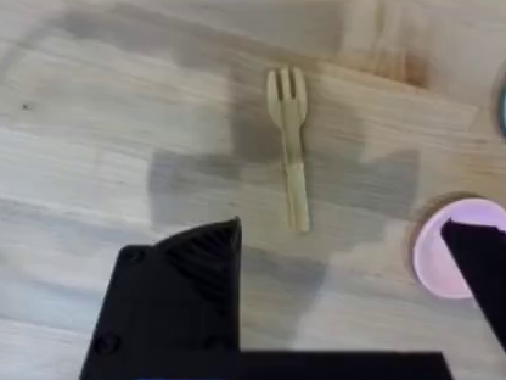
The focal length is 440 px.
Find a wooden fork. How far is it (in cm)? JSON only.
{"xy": [286, 85], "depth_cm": 29.0}
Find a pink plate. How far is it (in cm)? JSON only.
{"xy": [478, 212], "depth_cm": 32.2}
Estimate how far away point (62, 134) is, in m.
0.286
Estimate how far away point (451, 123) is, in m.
0.312
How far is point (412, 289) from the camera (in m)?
0.345
